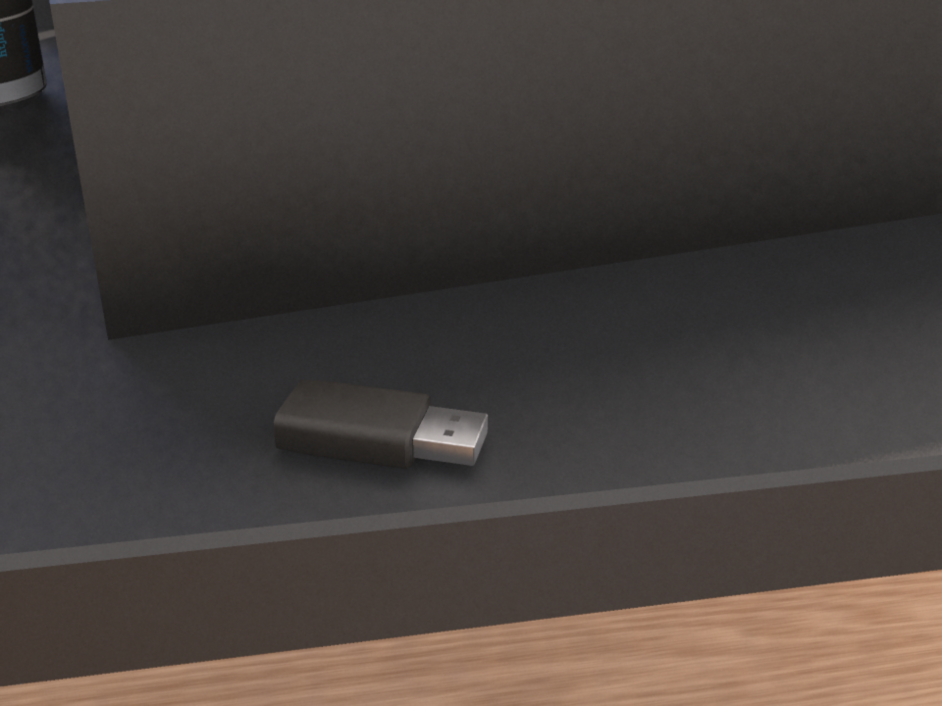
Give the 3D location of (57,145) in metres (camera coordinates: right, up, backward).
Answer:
(-0.137, 0.069, -0.371)

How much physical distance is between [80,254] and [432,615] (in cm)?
14.9

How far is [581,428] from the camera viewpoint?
22.5 centimetres

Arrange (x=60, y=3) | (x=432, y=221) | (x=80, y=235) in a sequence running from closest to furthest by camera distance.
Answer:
(x=60, y=3), (x=432, y=221), (x=80, y=235)

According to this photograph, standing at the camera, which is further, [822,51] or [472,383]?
[822,51]

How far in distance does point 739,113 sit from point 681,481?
11.8cm

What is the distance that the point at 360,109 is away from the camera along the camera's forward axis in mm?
250

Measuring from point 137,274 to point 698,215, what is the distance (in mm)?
144

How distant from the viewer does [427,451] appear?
0.210 m

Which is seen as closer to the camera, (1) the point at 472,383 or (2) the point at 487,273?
(1) the point at 472,383

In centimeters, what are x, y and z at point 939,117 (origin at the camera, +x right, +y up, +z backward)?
(12.9, 6.5, -30.9)

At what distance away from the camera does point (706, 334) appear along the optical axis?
260 millimetres

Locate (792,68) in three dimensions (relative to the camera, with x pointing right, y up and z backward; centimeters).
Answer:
(8.2, 7.3, -28.4)

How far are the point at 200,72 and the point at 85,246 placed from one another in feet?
0.284

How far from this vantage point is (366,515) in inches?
7.86

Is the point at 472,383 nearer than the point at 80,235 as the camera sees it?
Yes

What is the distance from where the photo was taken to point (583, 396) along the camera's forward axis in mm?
235

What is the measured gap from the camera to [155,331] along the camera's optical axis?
25.8cm

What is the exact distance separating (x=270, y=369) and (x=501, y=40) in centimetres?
9.1

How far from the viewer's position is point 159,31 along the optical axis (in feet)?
0.747

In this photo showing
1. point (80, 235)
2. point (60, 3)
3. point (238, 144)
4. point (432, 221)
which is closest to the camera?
point (60, 3)

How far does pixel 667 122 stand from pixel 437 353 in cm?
8.6

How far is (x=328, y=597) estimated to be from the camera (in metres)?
0.204
